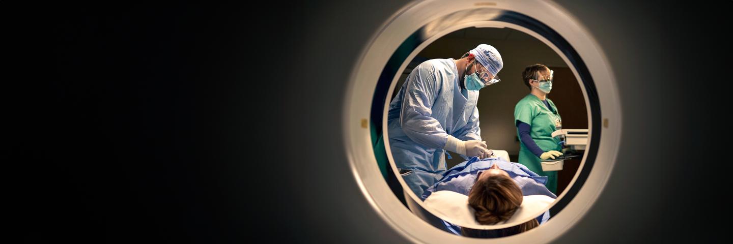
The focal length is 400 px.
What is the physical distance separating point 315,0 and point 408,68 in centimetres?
317

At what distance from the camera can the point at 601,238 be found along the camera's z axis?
1.85 feet

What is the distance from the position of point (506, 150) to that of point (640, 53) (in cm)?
403

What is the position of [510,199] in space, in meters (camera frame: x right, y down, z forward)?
(0.50, 0.27, 1.38)

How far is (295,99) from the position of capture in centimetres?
53

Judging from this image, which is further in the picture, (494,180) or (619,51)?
(494,180)

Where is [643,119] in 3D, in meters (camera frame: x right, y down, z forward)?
(0.38, 0.00, 0.54)

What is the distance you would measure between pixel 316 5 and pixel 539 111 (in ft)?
7.48

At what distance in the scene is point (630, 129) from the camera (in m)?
0.55

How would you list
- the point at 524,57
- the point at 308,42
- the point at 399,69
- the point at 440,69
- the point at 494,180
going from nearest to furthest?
1. the point at 308,42
2. the point at 399,69
3. the point at 494,180
4. the point at 440,69
5. the point at 524,57

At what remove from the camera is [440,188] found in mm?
1741

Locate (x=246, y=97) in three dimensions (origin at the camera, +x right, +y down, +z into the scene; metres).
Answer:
(-0.16, -0.03, 0.53)

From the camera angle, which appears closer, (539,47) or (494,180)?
(494,180)

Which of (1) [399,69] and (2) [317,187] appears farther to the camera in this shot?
(1) [399,69]

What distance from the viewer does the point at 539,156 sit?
2.38 meters

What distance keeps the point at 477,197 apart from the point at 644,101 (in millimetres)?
948

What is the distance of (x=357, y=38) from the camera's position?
54 cm

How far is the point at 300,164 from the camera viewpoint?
21.2 inches

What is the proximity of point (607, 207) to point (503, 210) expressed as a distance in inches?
32.3

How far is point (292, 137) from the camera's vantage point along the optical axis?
1.76 feet

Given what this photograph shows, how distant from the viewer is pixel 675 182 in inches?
21.8

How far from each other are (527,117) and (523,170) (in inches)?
24.4

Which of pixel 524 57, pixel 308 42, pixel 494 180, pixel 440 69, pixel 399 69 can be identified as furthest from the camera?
pixel 524 57
